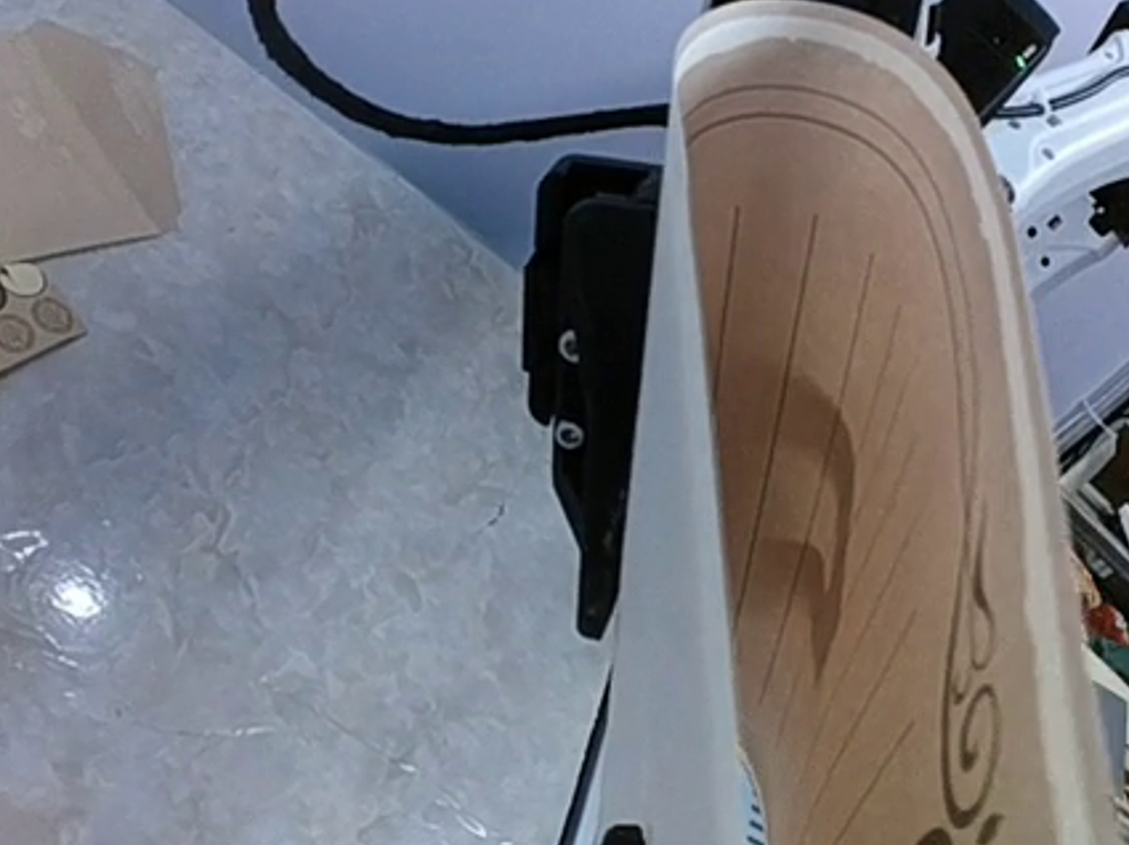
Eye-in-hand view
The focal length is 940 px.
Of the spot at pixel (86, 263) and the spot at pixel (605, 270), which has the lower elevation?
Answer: the spot at pixel (86, 263)
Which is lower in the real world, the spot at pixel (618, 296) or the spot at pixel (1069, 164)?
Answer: the spot at pixel (618, 296)
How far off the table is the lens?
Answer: about 359 millimetres
